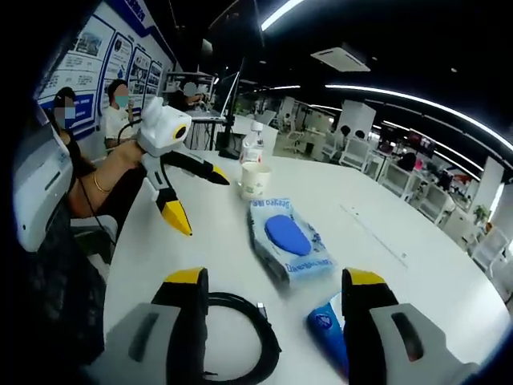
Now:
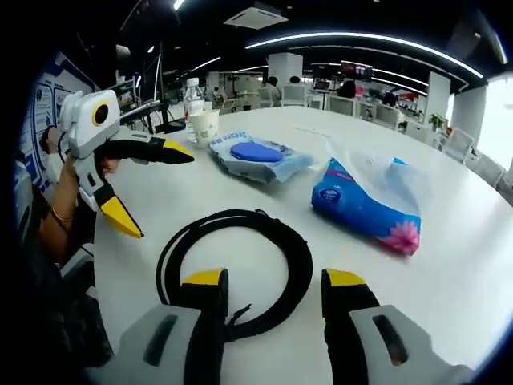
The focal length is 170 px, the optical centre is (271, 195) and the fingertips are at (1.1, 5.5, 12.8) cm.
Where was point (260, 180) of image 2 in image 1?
[276, 272]
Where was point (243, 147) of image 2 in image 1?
[279, 225]
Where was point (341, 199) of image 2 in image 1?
[330, 329]
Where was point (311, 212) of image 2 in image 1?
[305, 324]
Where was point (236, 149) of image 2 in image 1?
[271, 226]
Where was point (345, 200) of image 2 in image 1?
[332, 331]
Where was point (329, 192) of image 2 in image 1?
[323, 318]
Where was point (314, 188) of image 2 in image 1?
[314, 309]
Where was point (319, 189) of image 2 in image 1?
[317, 313]
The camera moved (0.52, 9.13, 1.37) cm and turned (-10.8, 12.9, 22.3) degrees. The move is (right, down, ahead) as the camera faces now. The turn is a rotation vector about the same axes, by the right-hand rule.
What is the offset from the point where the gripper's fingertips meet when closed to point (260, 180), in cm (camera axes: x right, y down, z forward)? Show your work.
Match in image 1: (276, 272)
Lens distortion: too large to triangulate
Estimated depth ≈ 23.7 cm
Right of the camera = (x - centre x) · depth / focal length = (260 - 271) · 23.7 / 170 = -1.5 cm
Down from the camera = (y - centre y) · depth / focal length = (180 - 195) · 23.7 / 170 = -2.1 cm
From the fingertips = (right, down, depth) - fingertips = (-1.5, -2.1, 23.7) - (1.1, 5.5, 12.8) = (-2.6, -7.6, 10.9) cm
Between the fingers? no
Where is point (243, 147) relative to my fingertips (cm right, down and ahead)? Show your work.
Match in image 1: (279, 225)
Lens distortion: small
With the camera's turn undone = (279, 225) rotated by (10.8, -12.9, -22.3) degrees = (246, 196)
Parallax in y = 196 - 147 = 49 px
Pixels from centre = 196 - 195 = 1 px
Depth = (focal length · move down - pixels from centre · move ahead) / parallax = (170 · 9.13 - 1 · 1.37) / 49 = (1552.1 - 1.37) / 49 = 1550.73 / 49 = 31.6 cm
Right of the camera ≈ -5.4 cm
Down from the camera ≈ -9.3 cm
From the fingertips = (right, down, depth) - fingertips = (-5.4, -9.3, 31.6) - (1.1, 5.5, 12.8) = (-6.5, -14.8, 18.8) cm
Between the fingers? no
